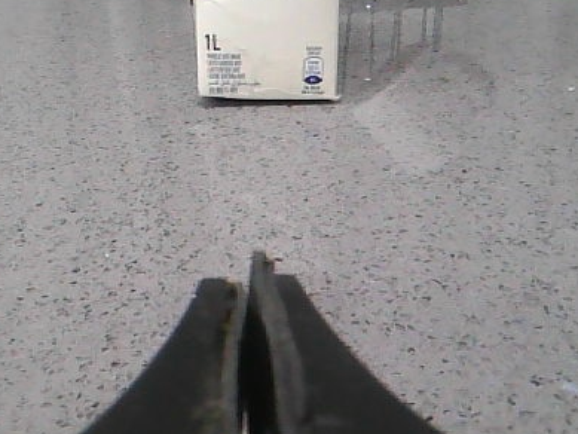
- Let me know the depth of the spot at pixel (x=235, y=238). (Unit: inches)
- roughly 10.9 inches
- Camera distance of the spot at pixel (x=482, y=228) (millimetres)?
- roughly 279 millimetres
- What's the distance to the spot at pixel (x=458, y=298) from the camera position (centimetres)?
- roughly 24.4 centimetres
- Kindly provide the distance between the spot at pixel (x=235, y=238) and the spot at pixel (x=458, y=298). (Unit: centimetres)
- roughly 8.3 centimetres
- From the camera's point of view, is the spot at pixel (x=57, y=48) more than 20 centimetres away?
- yes
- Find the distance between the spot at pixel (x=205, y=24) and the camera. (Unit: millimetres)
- roughly 362 millimetres
